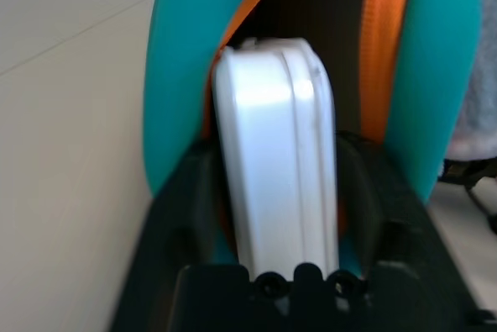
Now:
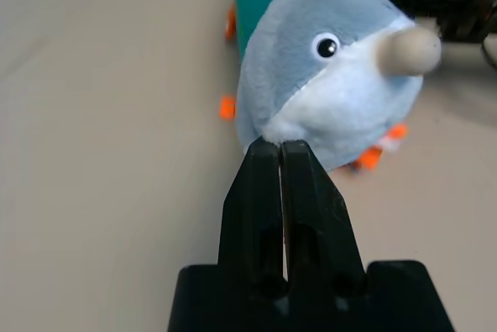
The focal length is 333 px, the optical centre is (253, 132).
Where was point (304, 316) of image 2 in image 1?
on the gripper
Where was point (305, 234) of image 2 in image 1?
on the gripper
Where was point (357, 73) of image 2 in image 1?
out of view
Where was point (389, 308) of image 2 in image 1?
on the gripper
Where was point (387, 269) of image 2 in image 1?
on the gripper
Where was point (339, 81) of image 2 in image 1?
out of view
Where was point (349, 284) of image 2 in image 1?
on the gripper
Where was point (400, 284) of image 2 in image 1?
on the gripper
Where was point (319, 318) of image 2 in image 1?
on the gripper
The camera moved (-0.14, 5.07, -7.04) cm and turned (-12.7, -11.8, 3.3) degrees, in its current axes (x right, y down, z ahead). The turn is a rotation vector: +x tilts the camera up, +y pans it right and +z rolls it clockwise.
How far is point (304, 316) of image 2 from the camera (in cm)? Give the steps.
Match in image 1: it moves with the camera, so can't triangulate
Estimated depth: about 5.5 cm
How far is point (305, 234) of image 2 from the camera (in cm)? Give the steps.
Match in image 1: it moves with the camera, so can't triangulate
Estimated depth: about 7.8 cm
